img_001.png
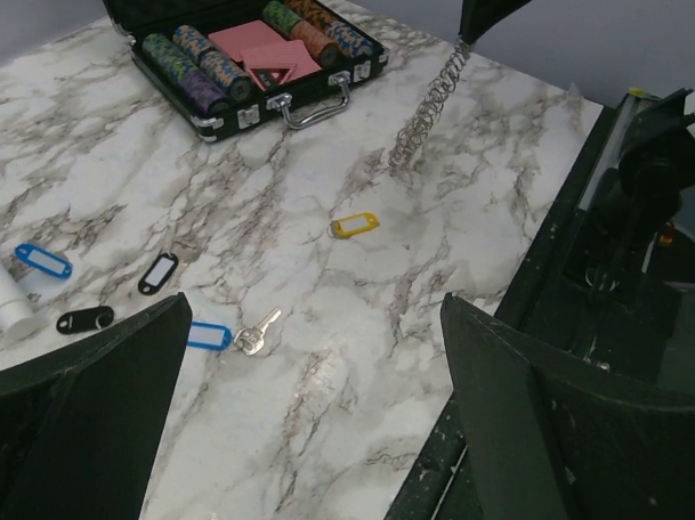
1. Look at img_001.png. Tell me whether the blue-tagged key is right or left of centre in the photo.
left
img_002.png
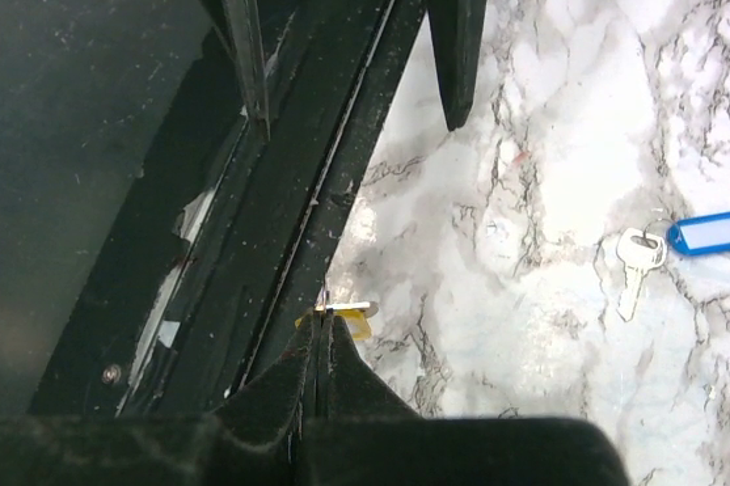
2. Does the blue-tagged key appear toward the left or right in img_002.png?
right
